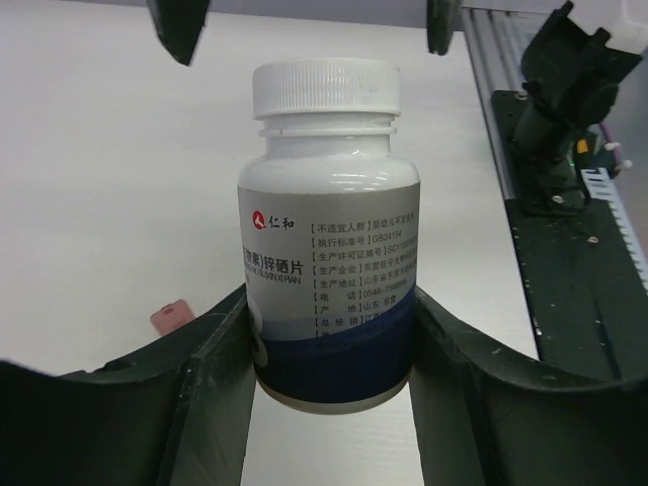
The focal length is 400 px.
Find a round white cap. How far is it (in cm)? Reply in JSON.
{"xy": [336, 83], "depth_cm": 8.9}
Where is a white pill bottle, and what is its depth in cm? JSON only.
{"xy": [329, 201], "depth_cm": 8.9}
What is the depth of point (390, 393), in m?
0.11
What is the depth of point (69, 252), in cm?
37.2
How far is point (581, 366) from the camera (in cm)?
33.7
